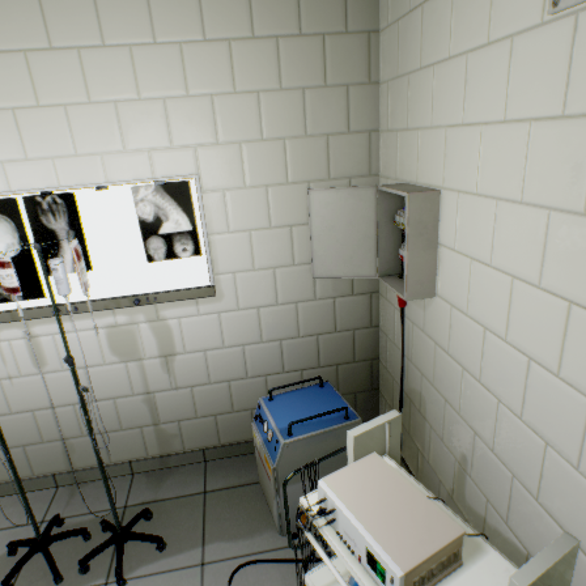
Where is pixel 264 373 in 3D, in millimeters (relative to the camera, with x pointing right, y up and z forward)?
(-195, -546, 2837)

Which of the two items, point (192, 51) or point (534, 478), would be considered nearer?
point (534, 478)

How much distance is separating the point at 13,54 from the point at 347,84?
1689 mm

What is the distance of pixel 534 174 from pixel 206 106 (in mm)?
1659

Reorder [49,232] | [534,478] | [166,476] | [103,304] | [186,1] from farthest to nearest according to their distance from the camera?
[166,476]
[103,304]
[49,232]
[186,1]
[534,478]

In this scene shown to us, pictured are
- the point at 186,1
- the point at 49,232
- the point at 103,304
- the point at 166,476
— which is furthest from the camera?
the point at 166,476

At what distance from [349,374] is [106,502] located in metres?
1.80

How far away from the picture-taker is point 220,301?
2.61 metres

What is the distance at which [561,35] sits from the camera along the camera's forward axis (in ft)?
3.73

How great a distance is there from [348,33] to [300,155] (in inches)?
26.3

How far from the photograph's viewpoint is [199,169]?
7.67 ft

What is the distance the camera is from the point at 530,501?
4.97 feet

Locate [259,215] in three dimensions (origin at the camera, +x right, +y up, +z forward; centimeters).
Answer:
(-20, 46, 248)

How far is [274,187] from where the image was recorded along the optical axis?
2.44 meters

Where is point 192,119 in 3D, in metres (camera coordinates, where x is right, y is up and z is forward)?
(-0.54, 0.93, 2.25)

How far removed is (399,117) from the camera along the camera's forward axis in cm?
216

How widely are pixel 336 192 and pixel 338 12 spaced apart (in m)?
0.94

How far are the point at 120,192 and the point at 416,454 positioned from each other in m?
2.25

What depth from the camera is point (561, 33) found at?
1136 millimetres

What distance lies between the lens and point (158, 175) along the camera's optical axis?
2.31 metres

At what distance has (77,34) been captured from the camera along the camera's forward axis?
80.2 inches

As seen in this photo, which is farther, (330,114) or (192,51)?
(330,114)

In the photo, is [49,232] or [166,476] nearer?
[49,232]
